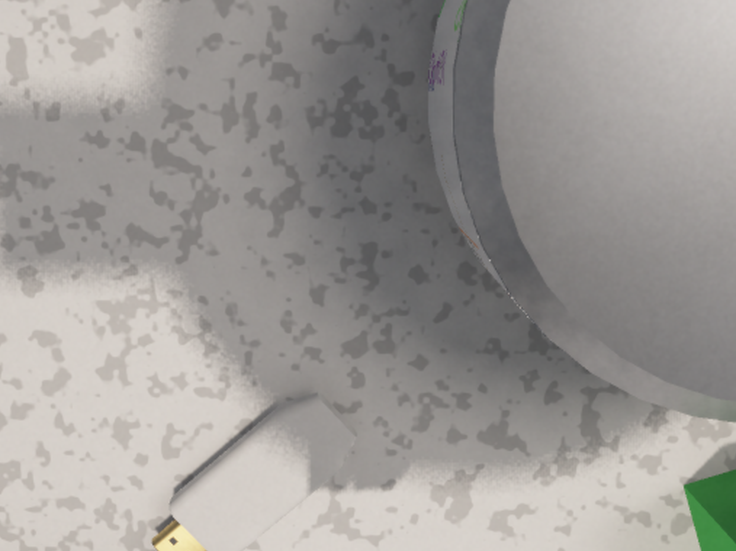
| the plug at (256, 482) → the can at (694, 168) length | 8.2 centimetres |
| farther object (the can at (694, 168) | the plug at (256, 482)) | the plug |
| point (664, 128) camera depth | 11.1 centimetres |
